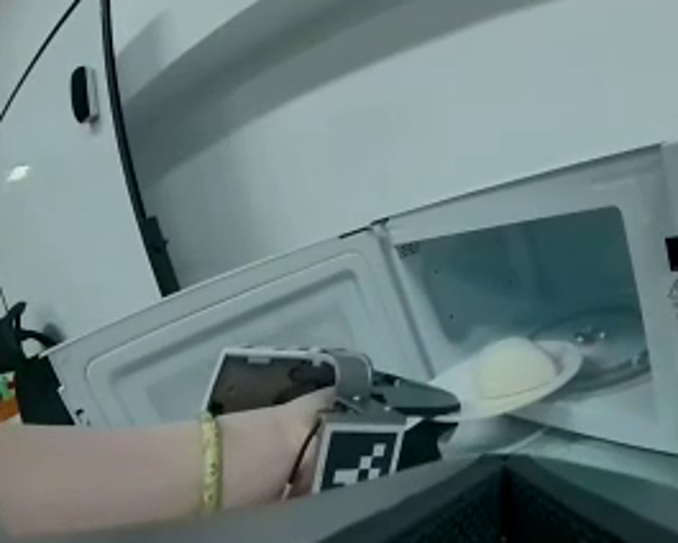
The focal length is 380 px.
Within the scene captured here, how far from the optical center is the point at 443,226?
356 mm

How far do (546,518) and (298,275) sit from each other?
0.363 m

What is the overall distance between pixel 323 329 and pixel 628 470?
1.099 feet

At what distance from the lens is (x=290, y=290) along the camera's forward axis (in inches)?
16.53

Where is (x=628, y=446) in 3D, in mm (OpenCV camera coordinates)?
(243, 167, 263)

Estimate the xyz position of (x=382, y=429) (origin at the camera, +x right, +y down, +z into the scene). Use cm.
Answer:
(2.0, 8.7, 20.9)

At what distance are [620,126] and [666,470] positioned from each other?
0.580 m

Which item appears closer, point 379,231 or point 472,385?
point 472,385

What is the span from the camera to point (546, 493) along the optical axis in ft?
0.242

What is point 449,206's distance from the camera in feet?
1.115

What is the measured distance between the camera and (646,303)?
194 millimetres

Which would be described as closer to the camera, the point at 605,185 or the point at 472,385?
the point at 605,185

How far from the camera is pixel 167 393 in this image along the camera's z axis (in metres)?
0.385

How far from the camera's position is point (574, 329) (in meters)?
0.441

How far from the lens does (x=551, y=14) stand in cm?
54.3

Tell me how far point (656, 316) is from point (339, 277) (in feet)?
1.051

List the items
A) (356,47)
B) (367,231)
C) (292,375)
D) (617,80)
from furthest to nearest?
(356,47), (617,80), (367,231), (292,375)

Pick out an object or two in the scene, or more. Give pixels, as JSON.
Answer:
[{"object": "glass tray", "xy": [612, 329]}]
